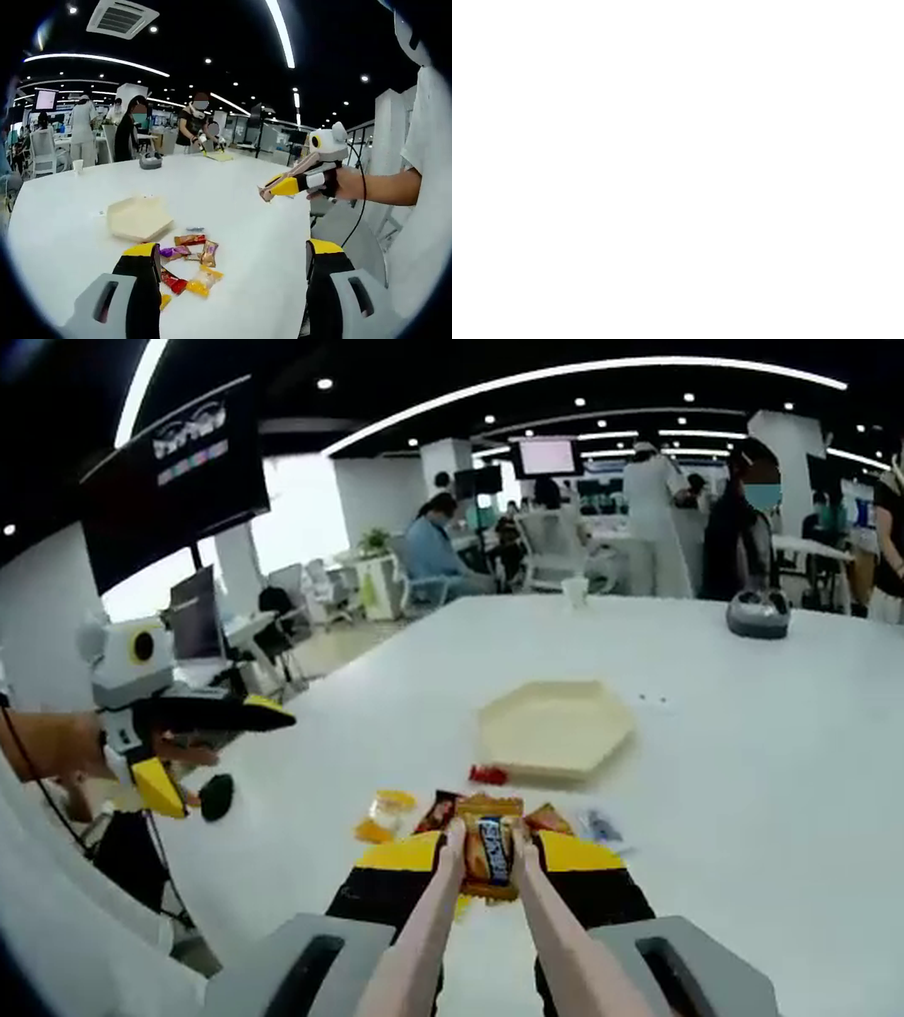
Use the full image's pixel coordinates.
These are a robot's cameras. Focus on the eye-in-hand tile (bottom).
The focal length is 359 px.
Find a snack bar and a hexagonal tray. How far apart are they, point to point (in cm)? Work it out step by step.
Snack bar: at (486, 851), depth ~ 11.3 cm
Hexagonal tray: at (556, 728), depth ~ 48.9 cm
Gap across the image ~ 9.5 cm
Depth gap = 48.9 - 11.3 = 37.6 cm
Total distance = sqrt(gap across the image**2 + depth gap**2) = sqrt(9.5**2 + 37.6**2) = 38.8 cm
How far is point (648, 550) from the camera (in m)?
2.06
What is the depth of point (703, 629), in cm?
73.4
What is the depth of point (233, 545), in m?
3.60
